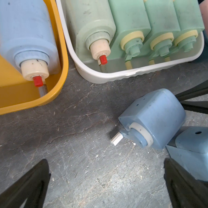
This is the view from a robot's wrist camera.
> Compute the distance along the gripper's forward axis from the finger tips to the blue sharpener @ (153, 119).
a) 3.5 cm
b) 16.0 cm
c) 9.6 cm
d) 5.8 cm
d
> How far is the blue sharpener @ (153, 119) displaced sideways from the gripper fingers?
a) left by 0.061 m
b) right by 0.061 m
b
